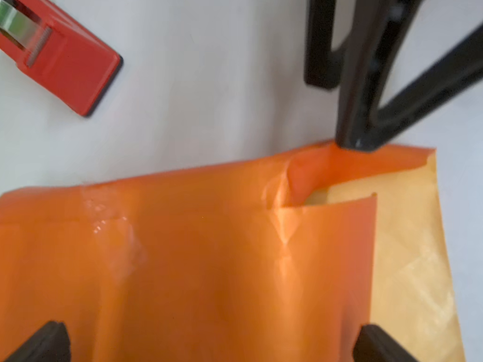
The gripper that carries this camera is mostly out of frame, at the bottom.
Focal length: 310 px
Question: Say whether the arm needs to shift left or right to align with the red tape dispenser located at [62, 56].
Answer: Left

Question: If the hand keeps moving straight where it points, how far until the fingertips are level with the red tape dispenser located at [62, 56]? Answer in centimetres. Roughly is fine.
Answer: About 19 centimetres

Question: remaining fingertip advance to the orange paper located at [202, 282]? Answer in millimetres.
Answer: About 24 millimetres

